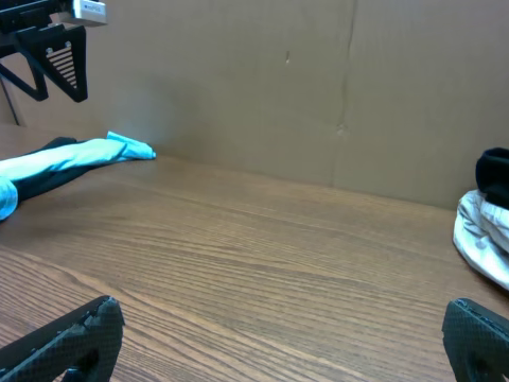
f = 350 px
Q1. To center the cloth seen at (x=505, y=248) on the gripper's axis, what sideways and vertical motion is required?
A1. right 25.7 centimeters, then down 15.6 centimeters

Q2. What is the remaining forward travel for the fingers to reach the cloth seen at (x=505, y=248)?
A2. approximately 26.2 centimeters

